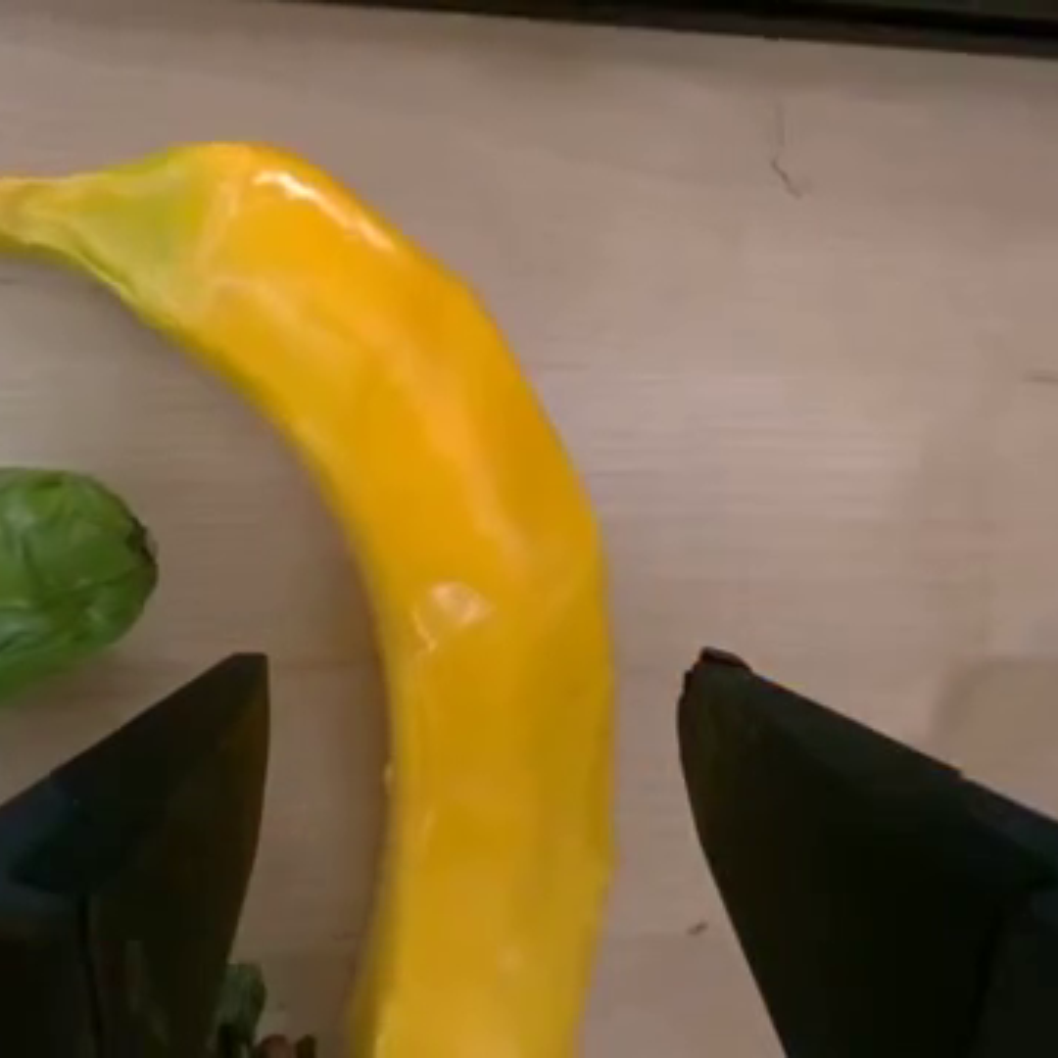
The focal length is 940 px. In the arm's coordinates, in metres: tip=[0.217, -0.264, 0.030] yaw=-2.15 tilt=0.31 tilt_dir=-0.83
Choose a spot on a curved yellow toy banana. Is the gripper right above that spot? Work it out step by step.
Curved yellow toy banana: pixel (418, 559)
Where the gripper would land: (489, 686)
Error right in the image ≈ -0.008 m
Error up in the image ≈ 0.015 m
Image right, in the arm's axes = (cos(yaw), sin(yaw)) = (cos(-2.15), sin(-2.15)) = (-0.547, -0.837)
Image up, in the arm's axes = (-sin(yaw), cos(yaw)) = (0.837, -0.547)
Move = error right · image right + error up · image up = -0.008 · (-0.547, -0.837) + 0.015 · (0.837, -0.547) = (0.017, -0.002) m
Target = tip + move = (0.217, -0.264) + (0.017, -0.002) = (0.234, -0.266) m
Distance to move = √(0.017² + (-0.002)²) = 0.017 m
Lined up (within 0.02 m)? 0.017 < 0.02, so yes
